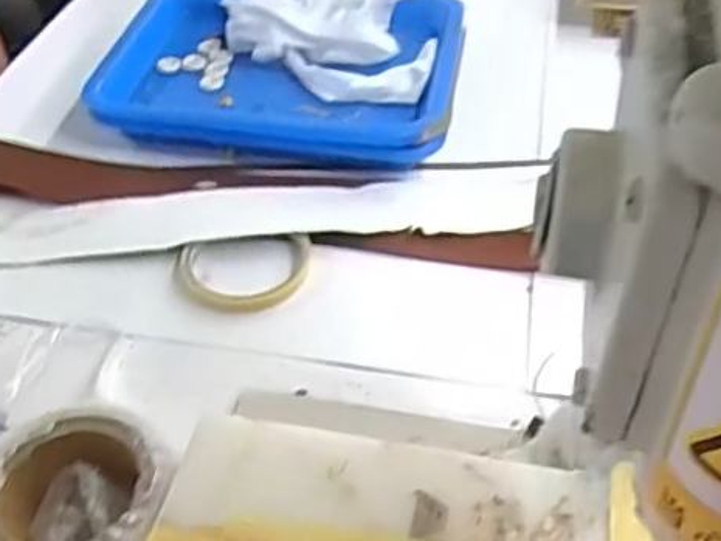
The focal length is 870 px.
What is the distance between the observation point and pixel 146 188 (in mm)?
657

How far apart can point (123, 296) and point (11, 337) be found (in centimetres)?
7.2

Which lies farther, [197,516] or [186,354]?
[186,354]

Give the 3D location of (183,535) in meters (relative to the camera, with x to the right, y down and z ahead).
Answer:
(-0.079, 0.118, 0.393)

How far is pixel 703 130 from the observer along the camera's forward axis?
0.532ft

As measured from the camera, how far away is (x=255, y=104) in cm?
69.6

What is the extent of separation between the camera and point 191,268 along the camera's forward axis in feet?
1.925

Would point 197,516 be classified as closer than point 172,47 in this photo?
Yes

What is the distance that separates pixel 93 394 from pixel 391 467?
0.198 meters

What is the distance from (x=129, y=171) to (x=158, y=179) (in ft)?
0.074

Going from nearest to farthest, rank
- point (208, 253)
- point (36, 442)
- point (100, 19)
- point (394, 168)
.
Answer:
point (36, 442)
point (208, 253)
point (394, 168)
point (100, 19)

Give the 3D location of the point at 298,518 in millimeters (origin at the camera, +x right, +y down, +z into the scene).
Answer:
(-28, 114, 402)

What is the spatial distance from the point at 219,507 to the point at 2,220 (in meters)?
0.323

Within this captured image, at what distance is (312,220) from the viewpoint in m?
0.611

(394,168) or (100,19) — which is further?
(100,19)

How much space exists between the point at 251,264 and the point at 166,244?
0.062 metres

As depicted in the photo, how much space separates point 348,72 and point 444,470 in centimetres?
39.0

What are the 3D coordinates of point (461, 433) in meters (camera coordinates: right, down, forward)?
(0.058, 0.094, 0.503)

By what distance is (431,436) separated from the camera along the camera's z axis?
502 millimetres

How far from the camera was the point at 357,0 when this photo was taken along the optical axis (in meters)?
0.741

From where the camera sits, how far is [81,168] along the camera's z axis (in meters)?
0.660

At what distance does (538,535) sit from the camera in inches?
15.48

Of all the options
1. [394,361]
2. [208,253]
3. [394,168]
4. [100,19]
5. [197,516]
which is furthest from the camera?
[100,19]
